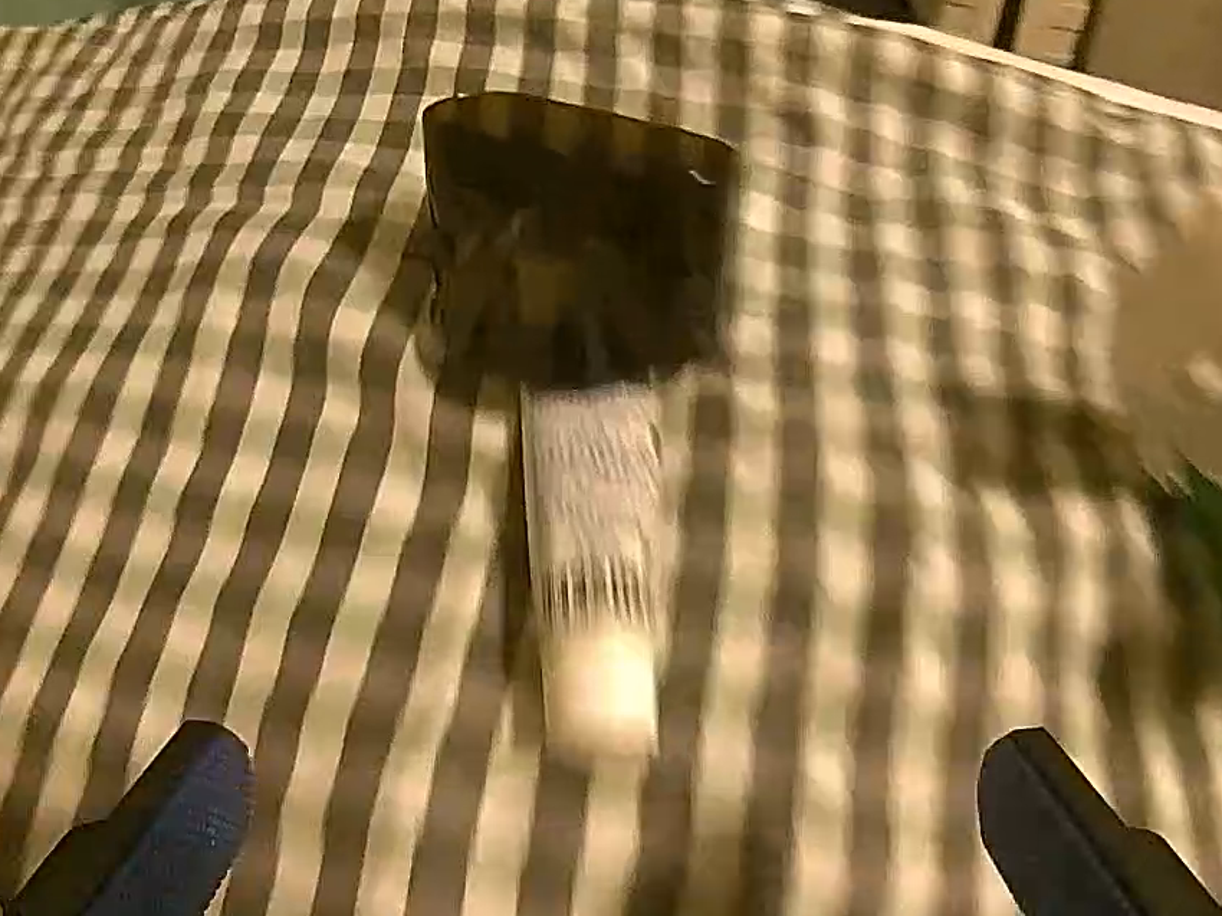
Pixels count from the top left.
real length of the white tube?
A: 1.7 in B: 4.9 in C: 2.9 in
C: 2.9 in

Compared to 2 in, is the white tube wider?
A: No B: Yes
A: No

